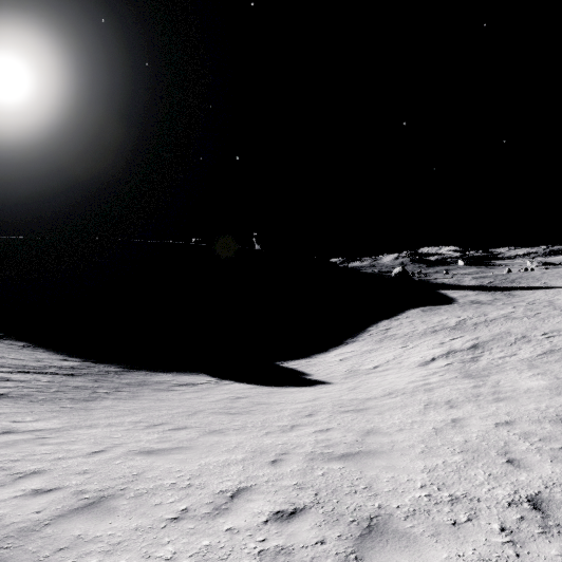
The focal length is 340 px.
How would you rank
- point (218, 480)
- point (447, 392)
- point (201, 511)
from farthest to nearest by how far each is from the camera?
1. point (447, 392)
2. point (218, 480)
3. point (201, 511)

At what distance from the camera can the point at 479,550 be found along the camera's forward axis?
3.49 m

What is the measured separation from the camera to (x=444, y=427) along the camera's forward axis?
7801 millimetres

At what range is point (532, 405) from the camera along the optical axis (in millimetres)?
8666

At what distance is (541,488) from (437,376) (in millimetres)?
10671

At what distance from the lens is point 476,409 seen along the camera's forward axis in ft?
29.4

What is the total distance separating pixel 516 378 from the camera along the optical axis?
463 inches

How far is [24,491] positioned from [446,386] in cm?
1240

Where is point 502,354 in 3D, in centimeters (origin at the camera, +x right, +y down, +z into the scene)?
(1124, 382, 1689)

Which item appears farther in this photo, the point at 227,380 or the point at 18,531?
the point at 227,380

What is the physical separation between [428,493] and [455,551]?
133 centimetres

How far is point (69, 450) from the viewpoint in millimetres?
7601

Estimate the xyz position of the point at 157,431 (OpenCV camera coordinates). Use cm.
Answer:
(-338, 421, 922)

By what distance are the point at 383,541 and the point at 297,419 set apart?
6371 millimetres

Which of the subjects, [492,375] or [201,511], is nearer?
[201,511]

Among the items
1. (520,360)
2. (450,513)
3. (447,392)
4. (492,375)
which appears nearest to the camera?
(450,513)

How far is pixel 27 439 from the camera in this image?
28.0ft

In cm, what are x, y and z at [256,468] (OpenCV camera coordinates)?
(-46, 353, 619)

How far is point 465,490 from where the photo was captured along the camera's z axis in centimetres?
478

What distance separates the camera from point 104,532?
4297 millimetres

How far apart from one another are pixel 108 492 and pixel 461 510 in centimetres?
530

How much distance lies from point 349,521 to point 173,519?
7.79ft

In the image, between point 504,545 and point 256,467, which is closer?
point 504,545
